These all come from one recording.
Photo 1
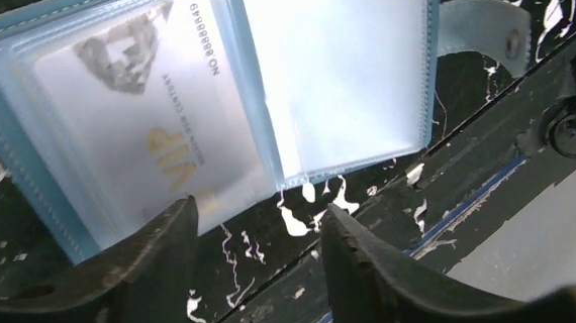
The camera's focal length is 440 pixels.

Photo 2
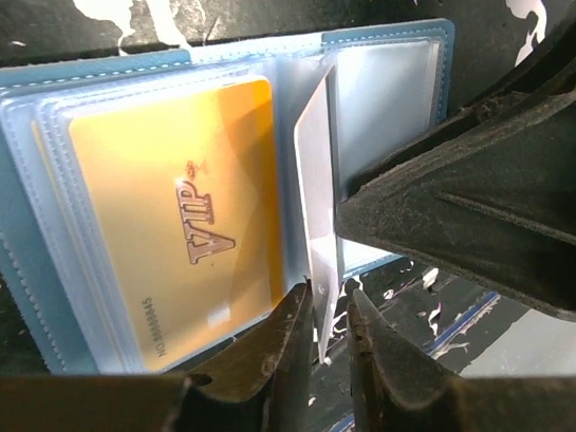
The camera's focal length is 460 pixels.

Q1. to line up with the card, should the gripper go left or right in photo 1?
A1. Left.

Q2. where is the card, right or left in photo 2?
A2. Left.

